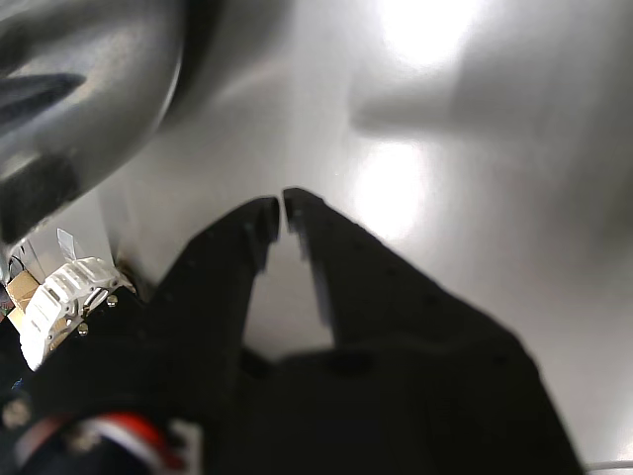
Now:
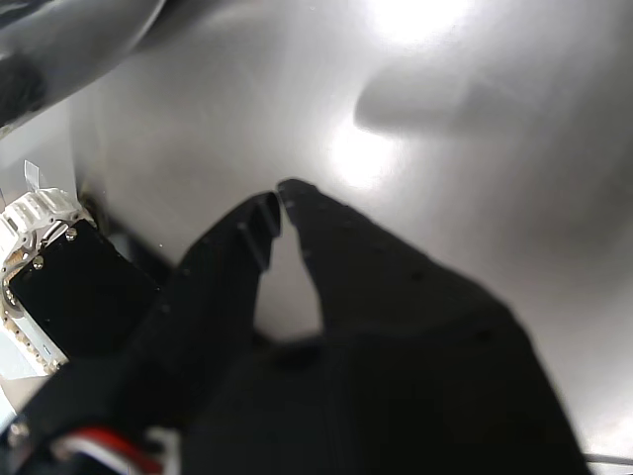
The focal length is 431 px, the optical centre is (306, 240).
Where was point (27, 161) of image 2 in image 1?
[60, 230]
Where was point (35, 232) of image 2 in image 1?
[76, 300]
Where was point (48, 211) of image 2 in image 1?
[88, 280]
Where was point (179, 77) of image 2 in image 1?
[201, 152]
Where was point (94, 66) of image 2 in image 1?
[121, 152]
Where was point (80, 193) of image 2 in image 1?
[116, 260]
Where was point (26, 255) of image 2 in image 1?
[69, 321]
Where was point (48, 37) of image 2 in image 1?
[76, 134]
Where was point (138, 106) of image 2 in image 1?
[166, 179]
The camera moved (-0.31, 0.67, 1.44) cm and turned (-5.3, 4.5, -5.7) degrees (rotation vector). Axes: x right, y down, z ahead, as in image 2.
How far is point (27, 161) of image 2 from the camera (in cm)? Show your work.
Match in image 1: (60, 230)
Lens distortion: too large to triangulate
Estimated depth ≈ 31.6 cm
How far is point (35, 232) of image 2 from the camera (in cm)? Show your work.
Match in image 1: (76, 300)
Lens distortion: too large to triangulate
Estimated depth ≈ 22.8 cm
